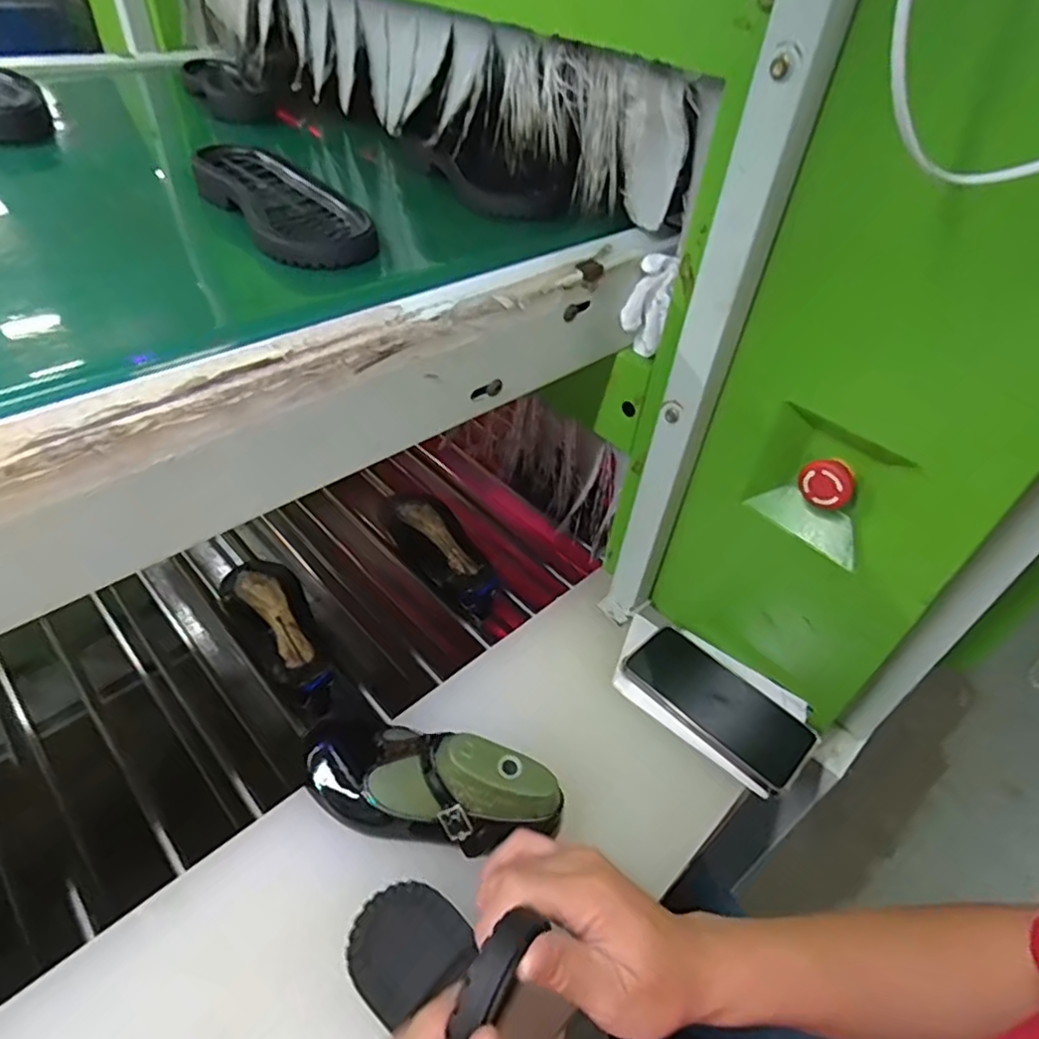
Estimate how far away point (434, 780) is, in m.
0.433
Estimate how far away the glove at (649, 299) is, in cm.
51.2
